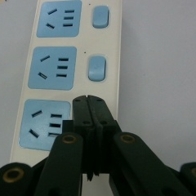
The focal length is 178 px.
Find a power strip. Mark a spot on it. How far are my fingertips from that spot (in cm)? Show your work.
Where the fingertips would meet: at (87, 110), depth ~ 11.4 cm
Power strip: at (71, 64), depth ~ 12.8 cm
Forward = object depth - fingertip depth = 12.8 - 11.4 = 1.4 cm
Right of the fingertips ~ -1.1 cm
Down from the fingertips ~ -3.1 cm
Total distance = sqrt(forward**2 + right**2 + down**2) = sqrt(1.4**2 + (-1.1)**2 + (-3.1)**2) = 3.6 cm
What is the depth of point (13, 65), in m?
0.173
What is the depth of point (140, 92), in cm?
14.3
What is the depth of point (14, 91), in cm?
16.5
